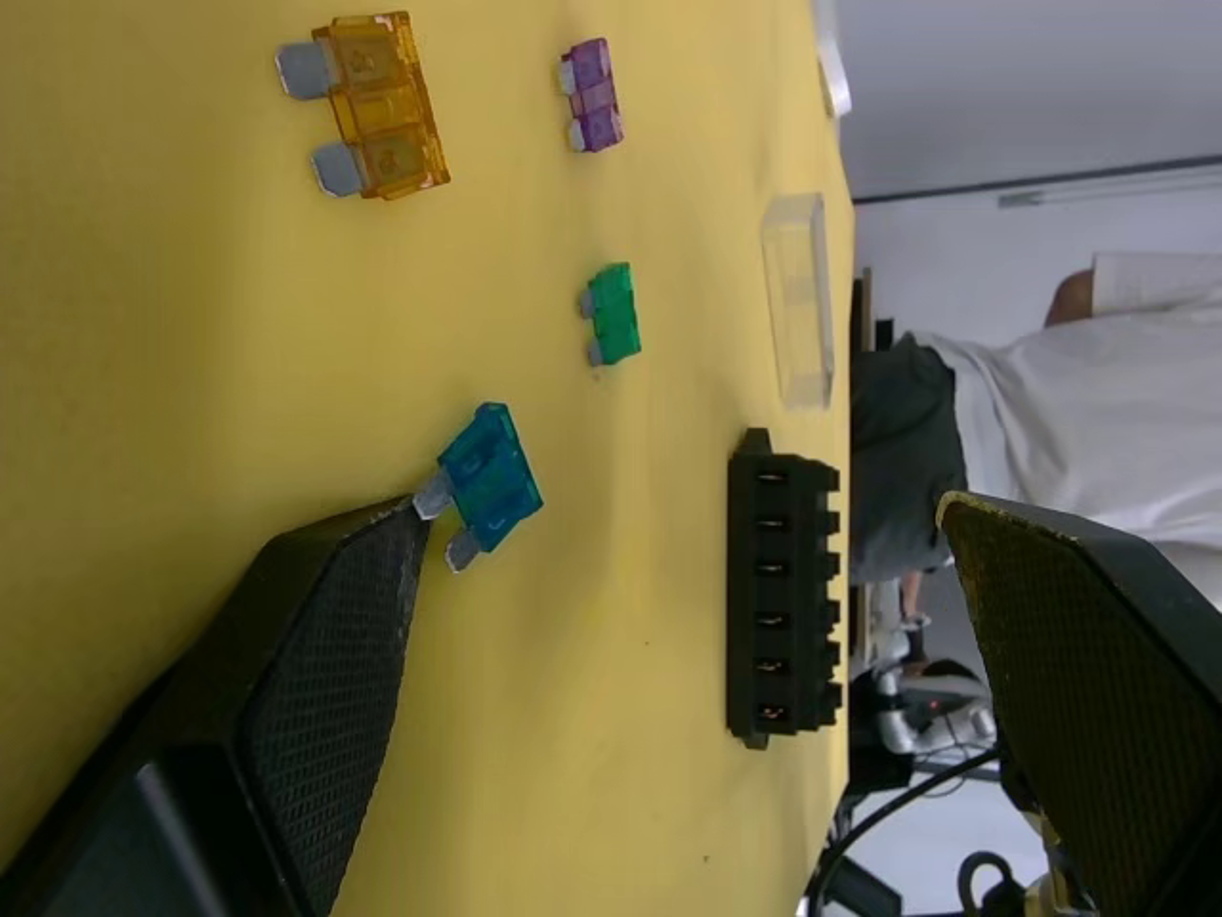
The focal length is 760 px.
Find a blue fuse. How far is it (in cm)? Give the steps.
Position in the image: (485, 478)
Edges: (446, 451), (512, 525)
Apparent span = sqrt((512 - 446)**2 + (525 - 451)**2) = 99 px
True span ~ 1.4 cm
Distance from the camera = focal length * true span / apparent span = 760 * 1.4 / 99 = 10.7 cm
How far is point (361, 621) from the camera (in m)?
0.074
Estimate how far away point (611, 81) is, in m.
0.144
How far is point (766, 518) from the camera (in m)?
0.250
